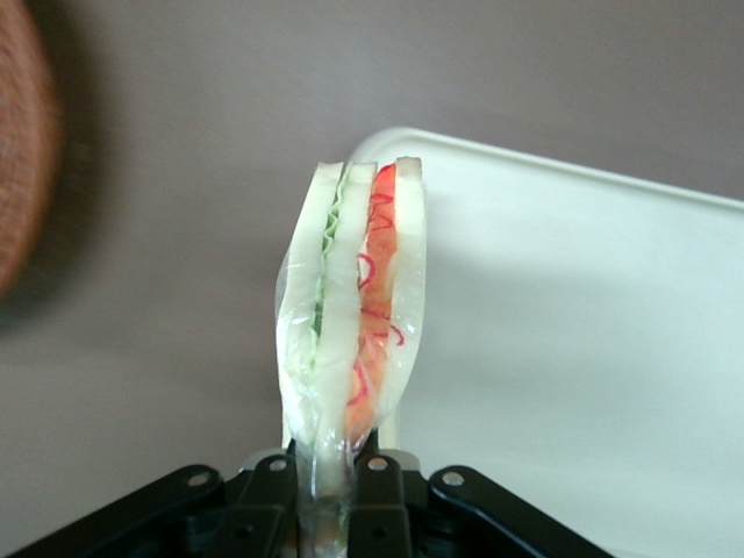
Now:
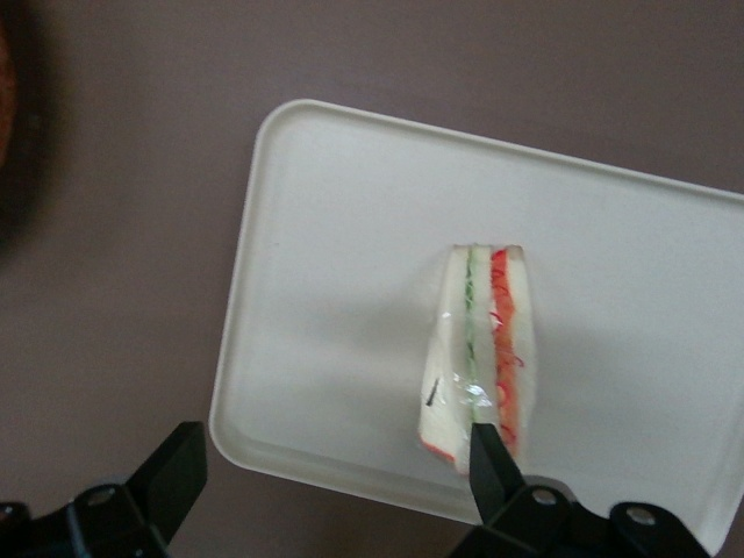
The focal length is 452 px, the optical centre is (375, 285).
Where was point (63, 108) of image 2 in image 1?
[113, 135]
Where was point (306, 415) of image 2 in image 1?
hidden
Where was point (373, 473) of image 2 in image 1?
hidden
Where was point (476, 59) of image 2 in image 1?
[601, 79]
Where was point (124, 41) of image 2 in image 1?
[185, 55]
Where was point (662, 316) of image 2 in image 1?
out of view
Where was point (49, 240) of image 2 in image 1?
[101, 284]
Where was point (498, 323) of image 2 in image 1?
moved
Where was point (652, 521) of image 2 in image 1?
on the gripper
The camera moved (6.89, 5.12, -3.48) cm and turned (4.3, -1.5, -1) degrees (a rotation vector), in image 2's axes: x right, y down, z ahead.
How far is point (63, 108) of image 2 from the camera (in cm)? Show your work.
In image 1: (113, 135)
Lens distortion: small
Corrected for the turn = (113, 135) rotated by (-4.3, 1.5, 1) degrees = (136, 169)
Disparity in x = 136 − 63 = 73 px
Pixels from centre = 136 − 375 = -239 px
Depth = (focal length × move right − pixels from centre × move ahead) / disparity = (452 × 6.89 − (-239) × (-3.48)) / 73 = (3114.28 − 831.72) / 73 = 2282.56 / 73 = 31.3 cm
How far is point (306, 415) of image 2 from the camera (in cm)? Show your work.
In image 1: hidden, so can't triangulate
Depth ≈ 33.1 cm
